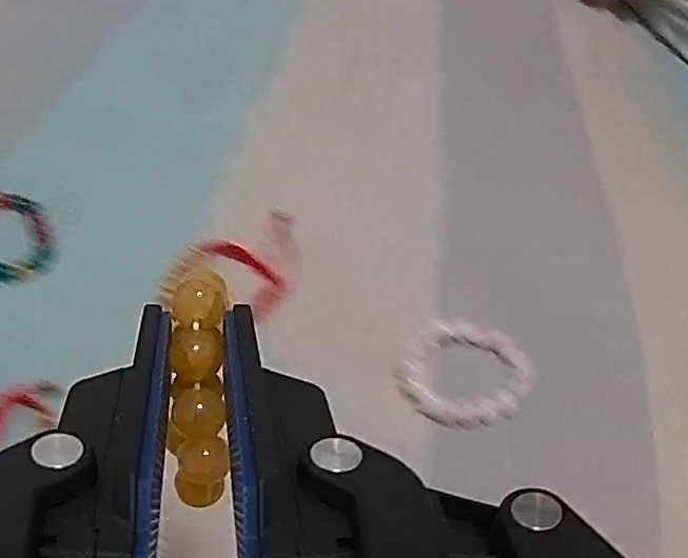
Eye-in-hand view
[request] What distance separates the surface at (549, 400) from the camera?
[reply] 14.2 in
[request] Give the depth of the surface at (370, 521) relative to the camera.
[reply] 2.8 in
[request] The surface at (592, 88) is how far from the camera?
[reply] 24.6 in
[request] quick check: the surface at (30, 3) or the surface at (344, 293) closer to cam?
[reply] the surface at (344, 293)
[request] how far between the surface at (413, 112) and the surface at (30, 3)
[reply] 14.8 in
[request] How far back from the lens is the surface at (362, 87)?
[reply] 20.9 in
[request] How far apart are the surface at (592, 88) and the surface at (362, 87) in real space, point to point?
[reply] 10.5 in
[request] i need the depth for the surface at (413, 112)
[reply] 20.7 in
